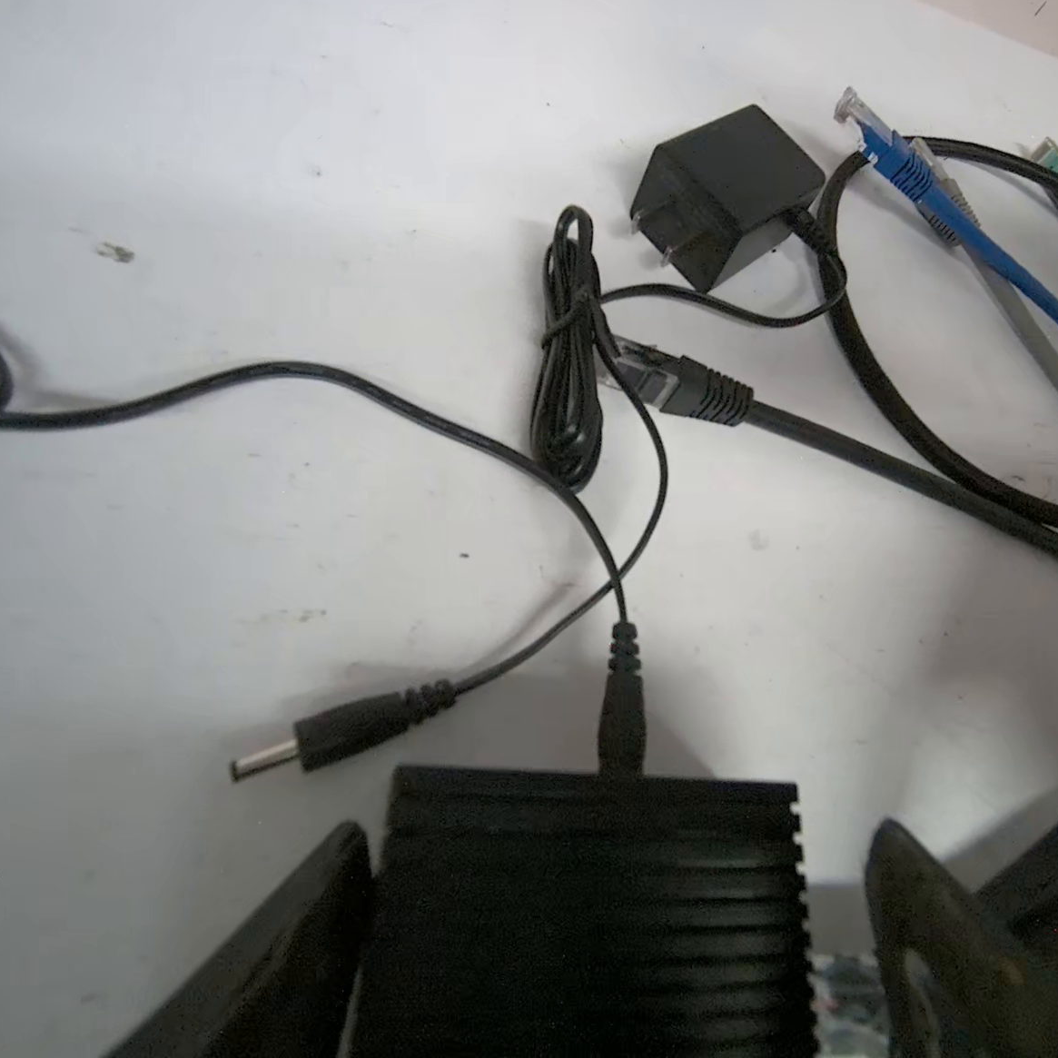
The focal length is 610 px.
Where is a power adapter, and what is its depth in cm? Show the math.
Pixel: (732, 178)
Endpoints: (660, 251), (784, 131)
Size in pixels = √((784 - 660)² + (251 - 131)²) = 173 px
Real size ≈ 5.3 cm
Depth = focal length × real size / size in pixels = 610 × 5.3 / 173 = 18.7 cm
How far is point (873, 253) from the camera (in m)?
0.227
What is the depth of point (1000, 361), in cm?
22.6
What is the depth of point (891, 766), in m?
0.142
